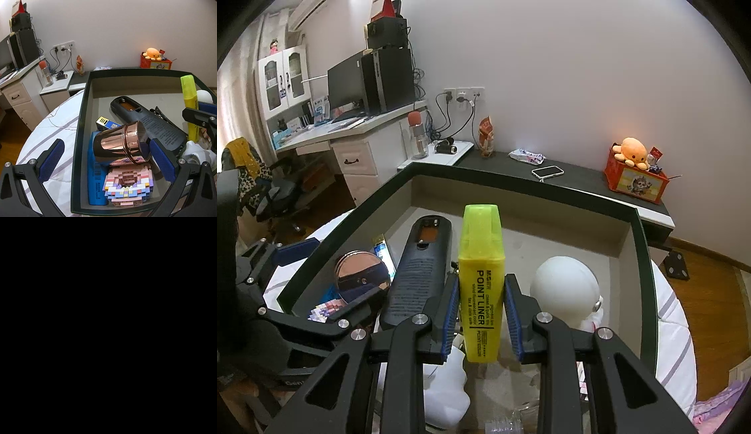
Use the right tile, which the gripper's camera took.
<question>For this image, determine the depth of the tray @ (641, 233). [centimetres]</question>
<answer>14.9 centimetres</answer>
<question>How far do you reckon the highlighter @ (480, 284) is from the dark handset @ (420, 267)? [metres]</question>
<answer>0.078 metres</answer>
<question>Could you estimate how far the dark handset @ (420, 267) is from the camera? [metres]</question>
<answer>0.162 metres</answer>
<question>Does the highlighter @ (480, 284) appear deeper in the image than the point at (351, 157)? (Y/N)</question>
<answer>N</answer>
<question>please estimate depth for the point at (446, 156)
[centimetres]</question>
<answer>104.2 centimetres</answer>
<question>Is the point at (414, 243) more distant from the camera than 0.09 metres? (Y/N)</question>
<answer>Y</answer>
